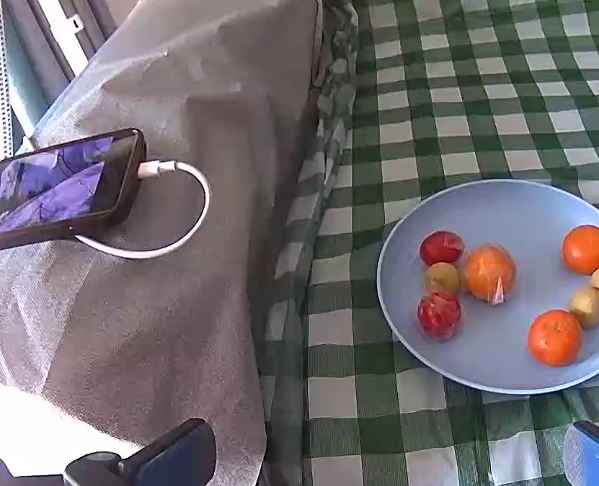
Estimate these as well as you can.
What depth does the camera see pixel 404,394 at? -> 34.4 cm
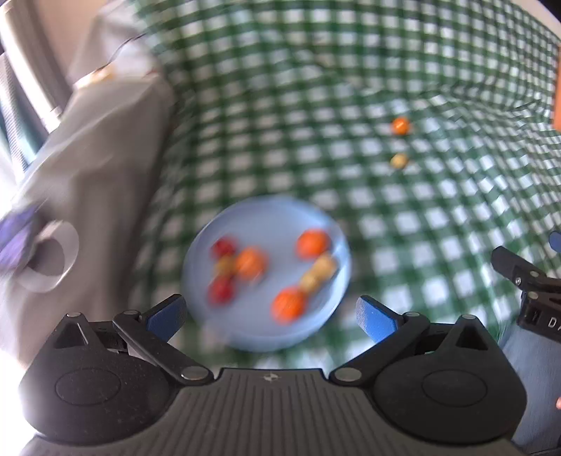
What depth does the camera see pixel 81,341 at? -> 7.5 cm
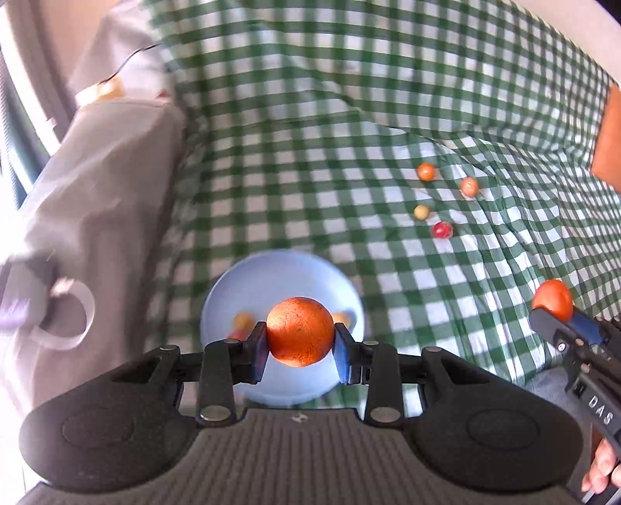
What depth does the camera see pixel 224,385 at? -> 7.2 cm
